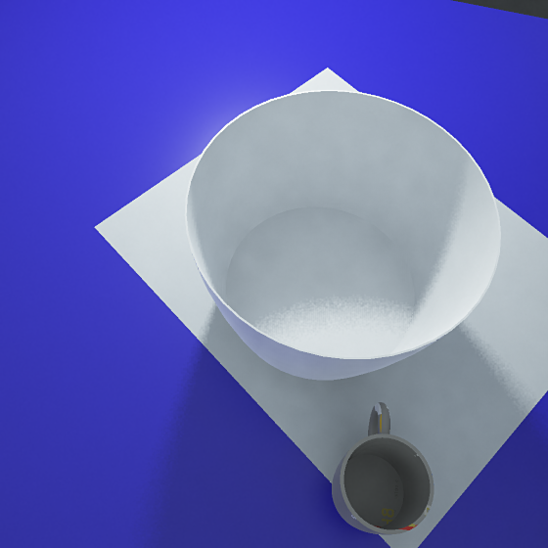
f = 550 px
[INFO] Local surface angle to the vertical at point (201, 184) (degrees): 7
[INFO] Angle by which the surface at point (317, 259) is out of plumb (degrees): 90
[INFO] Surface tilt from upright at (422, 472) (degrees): 2
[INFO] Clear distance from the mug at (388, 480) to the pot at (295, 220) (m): 0.027
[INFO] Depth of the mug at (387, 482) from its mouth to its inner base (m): 0.066
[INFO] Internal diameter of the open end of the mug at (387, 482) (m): 0.067
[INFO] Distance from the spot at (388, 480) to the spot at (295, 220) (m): 0.278
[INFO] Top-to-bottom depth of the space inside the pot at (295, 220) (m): 0.147
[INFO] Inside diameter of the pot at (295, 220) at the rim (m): 0.248
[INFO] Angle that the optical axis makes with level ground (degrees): 63
